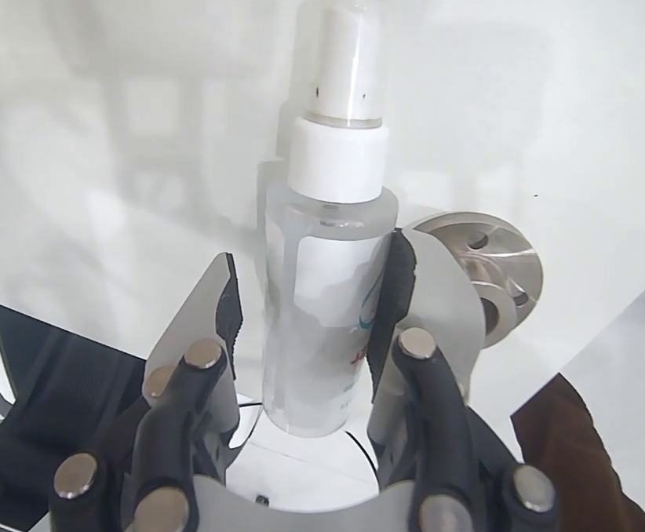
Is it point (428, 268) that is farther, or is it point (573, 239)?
point (573, 239)

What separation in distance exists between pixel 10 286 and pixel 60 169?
0.080 m

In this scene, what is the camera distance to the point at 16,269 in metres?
0.171

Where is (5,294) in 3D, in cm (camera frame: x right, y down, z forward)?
(-16.3, 1.5, 18.1)

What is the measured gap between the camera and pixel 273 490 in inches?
54.93

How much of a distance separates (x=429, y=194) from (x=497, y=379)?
0.310ft

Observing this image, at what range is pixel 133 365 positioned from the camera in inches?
24.67

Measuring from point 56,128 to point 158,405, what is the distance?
0.384 ft

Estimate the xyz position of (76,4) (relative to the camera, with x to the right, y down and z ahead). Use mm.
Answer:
(-78, -82, 110)

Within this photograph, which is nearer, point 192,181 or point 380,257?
point 380,257

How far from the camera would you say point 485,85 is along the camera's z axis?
109mm

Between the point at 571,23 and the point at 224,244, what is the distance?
5.24 inches

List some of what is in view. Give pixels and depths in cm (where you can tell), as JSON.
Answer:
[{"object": "clear spray bottle", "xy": [337, 96]}, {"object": "round metal flange", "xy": [490, 271], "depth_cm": 12.7}]

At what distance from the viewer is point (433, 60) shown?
108mm

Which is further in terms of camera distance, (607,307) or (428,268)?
(607,307)

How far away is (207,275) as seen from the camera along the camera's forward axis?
11.4 centimetres

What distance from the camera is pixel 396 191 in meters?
0.130

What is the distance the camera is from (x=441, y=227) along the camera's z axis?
0.128 meters
